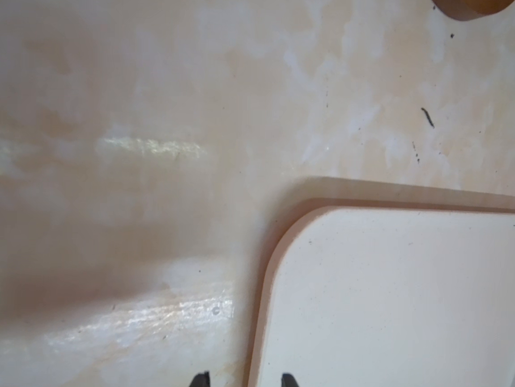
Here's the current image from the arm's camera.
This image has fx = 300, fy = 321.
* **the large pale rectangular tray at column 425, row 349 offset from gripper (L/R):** Right 5.5 in.
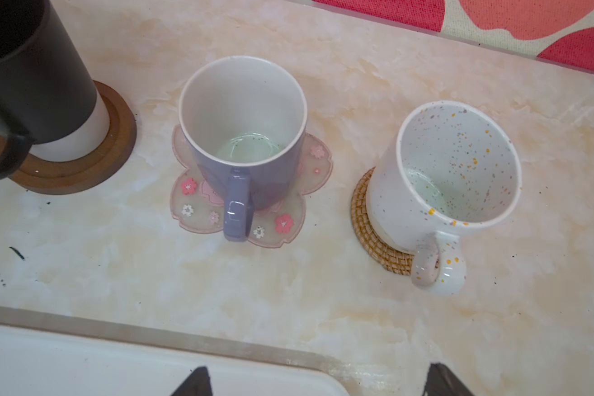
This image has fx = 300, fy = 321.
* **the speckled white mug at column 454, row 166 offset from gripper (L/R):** Right 4.7 in.
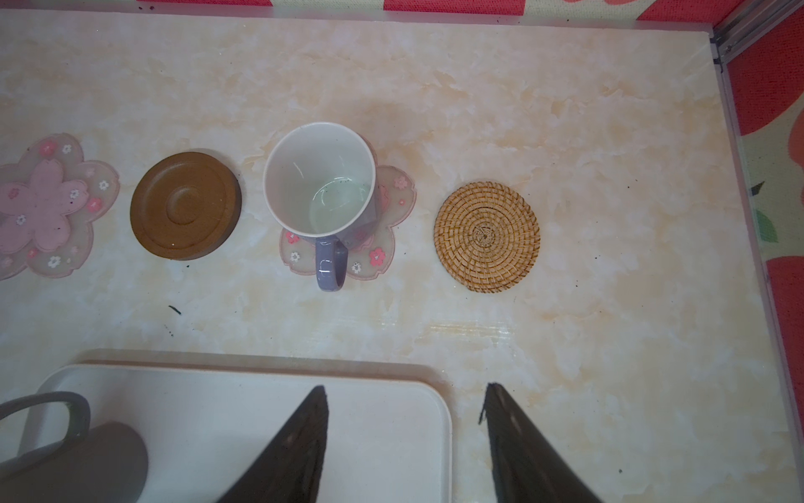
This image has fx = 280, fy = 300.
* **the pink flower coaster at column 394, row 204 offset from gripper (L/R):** Left 0.5 in.
